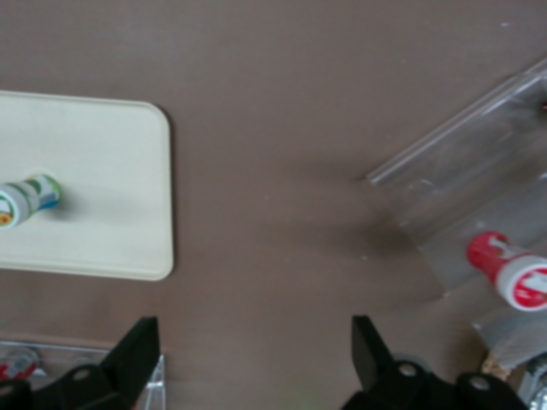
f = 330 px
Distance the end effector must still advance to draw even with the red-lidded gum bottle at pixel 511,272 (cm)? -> Along the tool axis, the red-lidded gum bottle at pixel 511,272 sits beyond the tool tip by 16.1 cm.
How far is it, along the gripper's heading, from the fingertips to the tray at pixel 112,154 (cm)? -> The gripper's remaining advance to be level with the tray at pixel 112,154 is 31.6 cm.
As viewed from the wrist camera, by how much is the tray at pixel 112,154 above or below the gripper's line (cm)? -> Aligning the fingers with the tray at pixel 112,154, as seen in the wrist camera, takes a vertical move of 8.5 cm up.
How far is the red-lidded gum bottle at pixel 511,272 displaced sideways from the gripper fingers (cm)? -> Seen from the wrist camera, the red-lidded gum bottle at pixel 511,272 is offset from the fingertips by 23.7 cm right.
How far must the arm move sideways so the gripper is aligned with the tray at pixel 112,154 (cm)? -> The left/right gap between the gripper fingers and the tray at pixel 112,154 measures 22.3 cm left.
